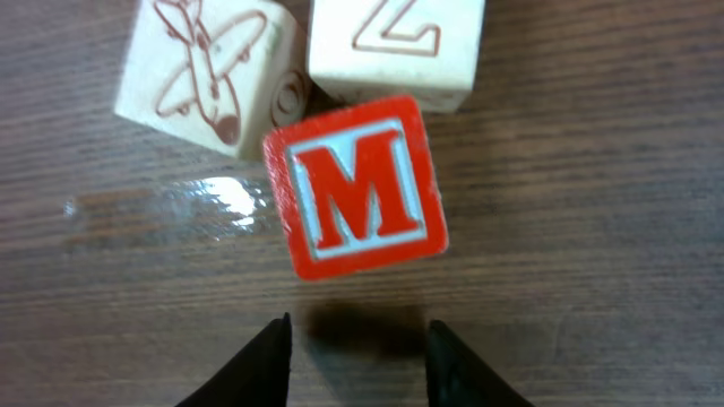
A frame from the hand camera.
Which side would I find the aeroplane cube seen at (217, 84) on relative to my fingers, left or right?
left
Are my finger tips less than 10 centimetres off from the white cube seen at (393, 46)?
yes
